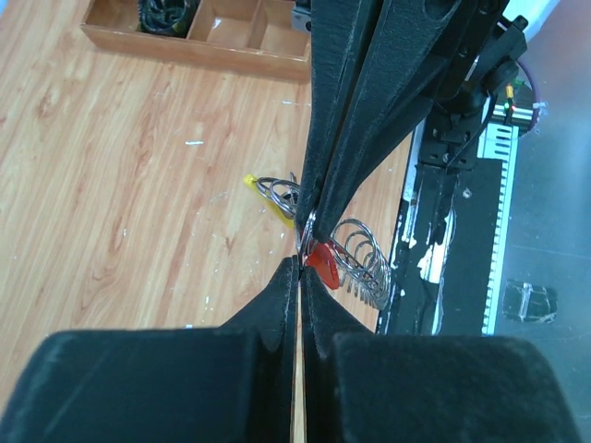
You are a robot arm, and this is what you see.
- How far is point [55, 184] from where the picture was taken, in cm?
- It's about 52.1 centimeters away.
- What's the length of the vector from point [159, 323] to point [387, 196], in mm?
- It comes to 335 millimeters.
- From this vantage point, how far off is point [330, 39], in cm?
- Estimated at 10.3 centimeters.
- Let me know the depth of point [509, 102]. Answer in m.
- Depth: 0.476 meters.
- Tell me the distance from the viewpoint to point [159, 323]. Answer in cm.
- Maybe 45.8 centimeters.
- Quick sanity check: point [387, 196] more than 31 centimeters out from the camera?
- yes
